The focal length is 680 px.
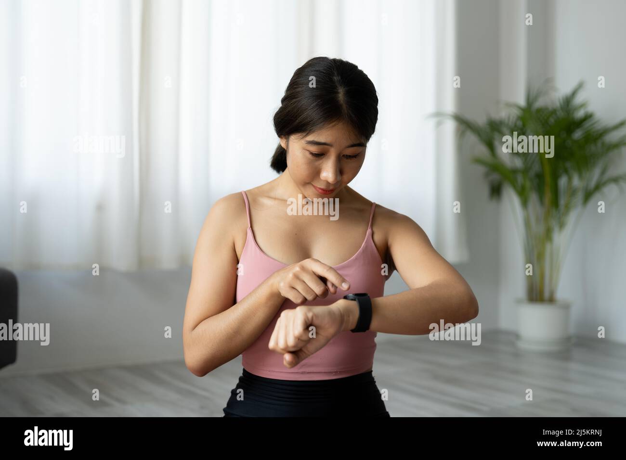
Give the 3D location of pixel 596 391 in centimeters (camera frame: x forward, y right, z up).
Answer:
(332, 139, -79)

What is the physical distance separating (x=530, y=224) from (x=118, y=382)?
2776 millimetres

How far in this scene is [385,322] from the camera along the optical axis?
3.57 ft

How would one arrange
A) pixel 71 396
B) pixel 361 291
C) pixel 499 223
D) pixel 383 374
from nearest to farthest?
pixel 361 291 < pixel 71 396 < pixel 383 374 < pixel 499 223

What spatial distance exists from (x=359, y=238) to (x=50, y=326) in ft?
9.05

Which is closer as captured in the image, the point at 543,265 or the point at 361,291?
the point at 361,291

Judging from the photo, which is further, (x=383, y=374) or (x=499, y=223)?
(x=499, y=223)

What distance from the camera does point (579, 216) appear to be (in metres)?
4.72

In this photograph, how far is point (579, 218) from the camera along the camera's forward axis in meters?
4.74

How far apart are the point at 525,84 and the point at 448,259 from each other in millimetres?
1415

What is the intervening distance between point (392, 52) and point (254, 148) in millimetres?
1259

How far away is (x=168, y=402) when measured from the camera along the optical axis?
3.05 meters

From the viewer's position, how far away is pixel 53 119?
3.42 metres

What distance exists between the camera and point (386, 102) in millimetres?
4543

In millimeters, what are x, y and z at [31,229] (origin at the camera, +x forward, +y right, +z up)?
(3402, -1412, 4)

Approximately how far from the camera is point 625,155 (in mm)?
4500

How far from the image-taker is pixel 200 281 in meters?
1.21

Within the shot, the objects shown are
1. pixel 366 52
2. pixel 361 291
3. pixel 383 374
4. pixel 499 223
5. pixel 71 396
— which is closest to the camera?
pixel 361 291

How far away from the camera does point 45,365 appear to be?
3.54 m

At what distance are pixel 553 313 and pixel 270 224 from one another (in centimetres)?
340

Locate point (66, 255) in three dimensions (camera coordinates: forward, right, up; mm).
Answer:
(3484, -1265, -132)

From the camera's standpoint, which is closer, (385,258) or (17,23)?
(385,258)

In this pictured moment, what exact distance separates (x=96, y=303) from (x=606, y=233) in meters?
3.32
